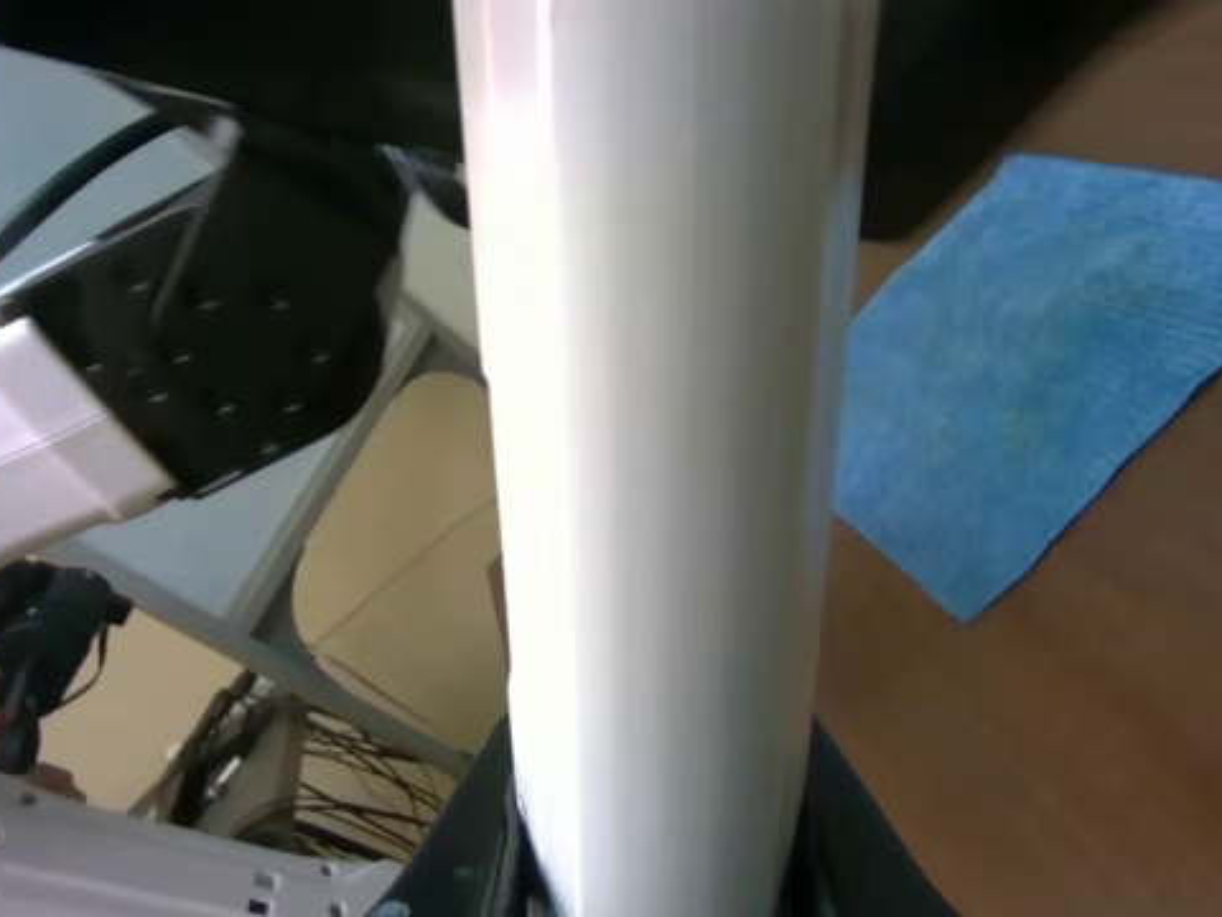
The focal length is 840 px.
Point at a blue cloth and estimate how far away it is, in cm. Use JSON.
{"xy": [1106, 276], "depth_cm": 52.4}
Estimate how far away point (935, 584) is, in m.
0.479
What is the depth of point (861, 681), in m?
0.477
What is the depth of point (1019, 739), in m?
0.394
